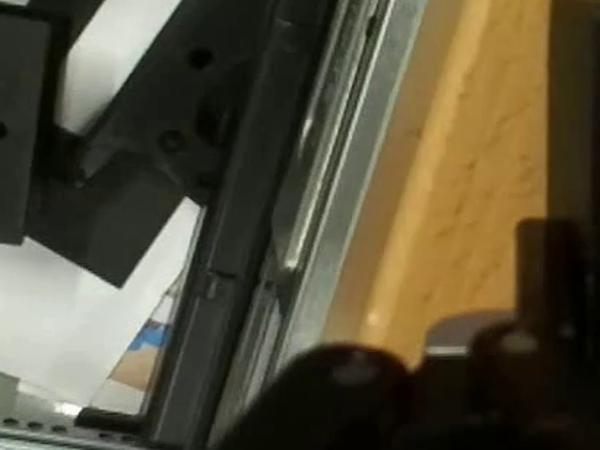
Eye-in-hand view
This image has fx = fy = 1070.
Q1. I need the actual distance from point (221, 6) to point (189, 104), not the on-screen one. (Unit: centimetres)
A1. 3.7 centimetres

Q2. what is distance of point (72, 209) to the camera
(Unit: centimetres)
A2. That's 41.7 centimetres.

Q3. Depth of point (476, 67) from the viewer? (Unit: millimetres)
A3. Its depth is about 174 millimetres.

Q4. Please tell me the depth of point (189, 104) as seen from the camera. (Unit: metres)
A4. 0.394 metres or so.

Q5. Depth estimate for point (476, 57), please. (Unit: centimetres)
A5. 17.3 centimetres.

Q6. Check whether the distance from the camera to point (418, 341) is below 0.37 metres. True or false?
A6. True.

